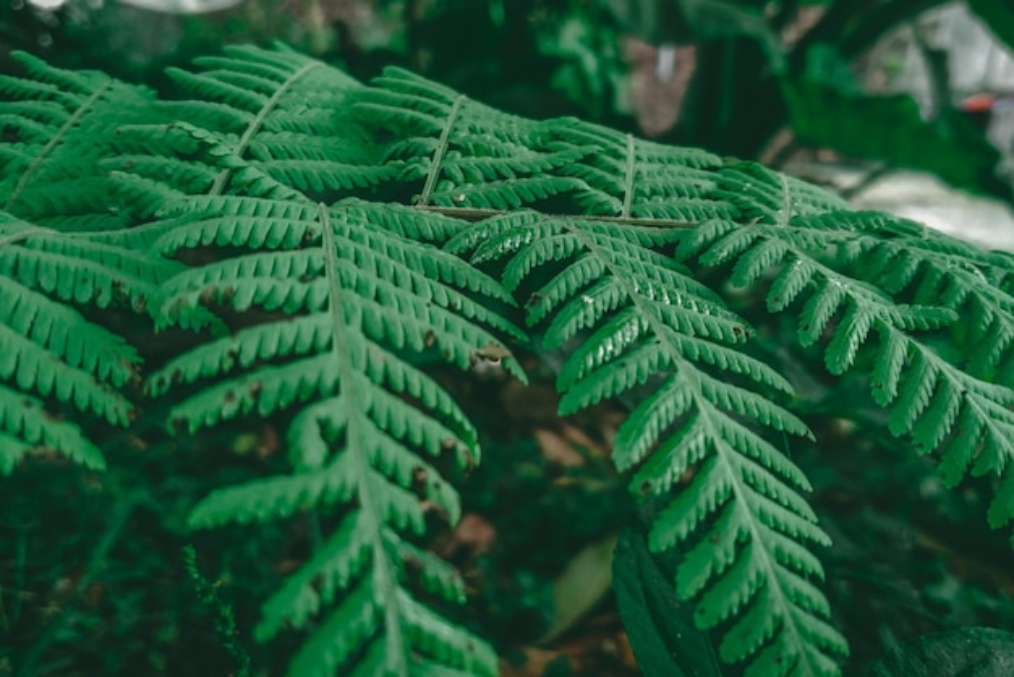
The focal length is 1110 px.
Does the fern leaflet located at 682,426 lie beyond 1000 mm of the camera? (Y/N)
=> N.
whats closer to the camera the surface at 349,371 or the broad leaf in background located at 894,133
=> The surface at 349,371.
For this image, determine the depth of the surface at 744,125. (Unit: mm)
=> 1065 mm.
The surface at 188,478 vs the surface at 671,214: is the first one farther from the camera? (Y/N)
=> Y.
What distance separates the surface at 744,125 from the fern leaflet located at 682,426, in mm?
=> 724 mm.
